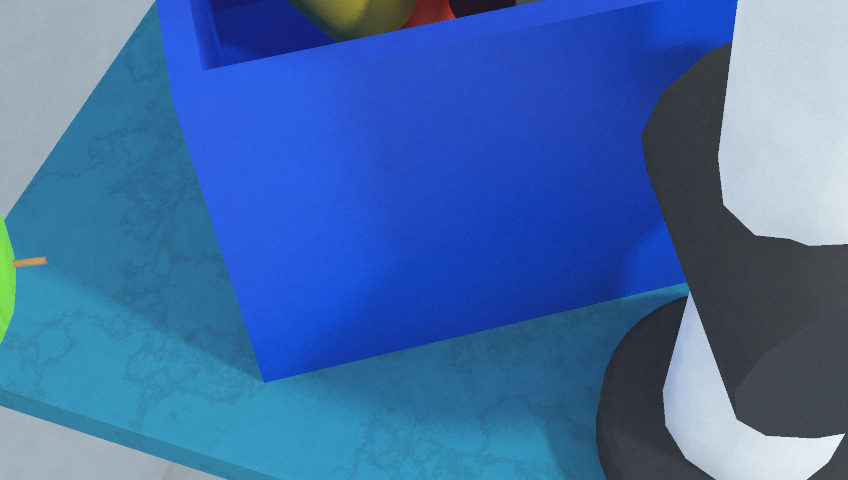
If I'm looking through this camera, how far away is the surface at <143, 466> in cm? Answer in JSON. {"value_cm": 150.0}
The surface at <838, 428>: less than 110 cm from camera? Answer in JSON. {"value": true}
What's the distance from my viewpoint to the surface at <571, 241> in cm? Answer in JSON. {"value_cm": 57.2}
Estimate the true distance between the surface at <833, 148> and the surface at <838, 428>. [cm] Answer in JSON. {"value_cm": 14.7}
